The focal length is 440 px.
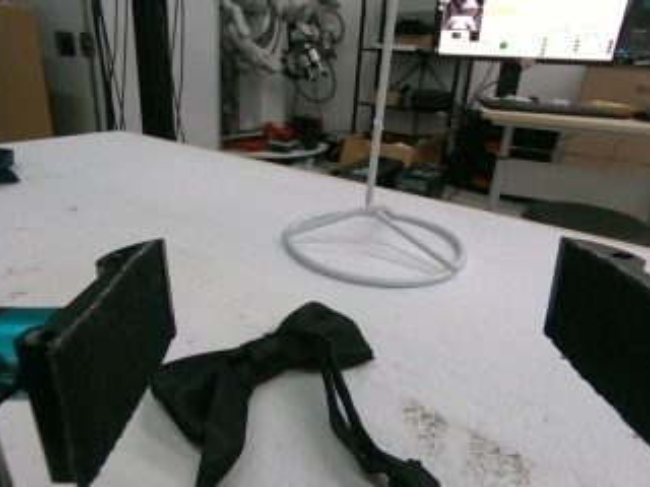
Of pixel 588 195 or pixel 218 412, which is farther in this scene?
pixel 588 195

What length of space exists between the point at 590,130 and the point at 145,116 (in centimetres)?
138.6

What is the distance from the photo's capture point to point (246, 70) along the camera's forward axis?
3076 millimetres

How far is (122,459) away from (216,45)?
2.832 metres

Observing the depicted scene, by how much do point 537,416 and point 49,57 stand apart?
264.6 cm

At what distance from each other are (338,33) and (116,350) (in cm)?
374.2

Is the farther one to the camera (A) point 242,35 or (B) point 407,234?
(A) point 242,35

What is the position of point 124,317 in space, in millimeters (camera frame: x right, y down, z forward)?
(-35, 13, 76)

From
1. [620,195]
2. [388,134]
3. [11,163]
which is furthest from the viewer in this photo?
[388,134]

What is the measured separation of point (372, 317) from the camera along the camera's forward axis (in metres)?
0.247

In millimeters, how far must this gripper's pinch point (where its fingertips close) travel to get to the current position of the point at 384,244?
234

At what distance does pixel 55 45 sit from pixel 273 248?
7.871ft

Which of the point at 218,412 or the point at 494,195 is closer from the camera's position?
the point at 218,412

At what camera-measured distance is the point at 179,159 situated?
55.1 cm

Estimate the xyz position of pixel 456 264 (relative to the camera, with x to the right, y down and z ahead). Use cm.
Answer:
(8.9, 1.5, 30.3)

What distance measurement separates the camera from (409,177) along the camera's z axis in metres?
1.820

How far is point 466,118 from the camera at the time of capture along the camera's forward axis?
279.0 cm

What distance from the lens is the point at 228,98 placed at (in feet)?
10.425

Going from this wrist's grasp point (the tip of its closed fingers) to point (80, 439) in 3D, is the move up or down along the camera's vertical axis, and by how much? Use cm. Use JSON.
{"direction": "down", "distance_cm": 2.2}

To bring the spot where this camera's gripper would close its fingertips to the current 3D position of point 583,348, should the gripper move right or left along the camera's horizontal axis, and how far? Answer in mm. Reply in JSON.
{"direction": "right", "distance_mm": 46}

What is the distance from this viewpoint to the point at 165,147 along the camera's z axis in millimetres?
611

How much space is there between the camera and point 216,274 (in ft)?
0.914

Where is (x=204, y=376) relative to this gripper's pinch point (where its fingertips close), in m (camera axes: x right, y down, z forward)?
(-0.053, 0.045, 0.057)

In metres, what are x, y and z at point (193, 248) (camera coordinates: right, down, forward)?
(-0.093, 0.004, 0.312)

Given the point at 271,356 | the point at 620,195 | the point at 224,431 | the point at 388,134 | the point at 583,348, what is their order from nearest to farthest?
the point at 583,348 → the point at 224,431 → the point at 271,356 → the point at 620,195 → the point at 388,134

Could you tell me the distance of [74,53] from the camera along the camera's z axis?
6.776 feet

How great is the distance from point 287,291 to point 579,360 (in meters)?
0.191
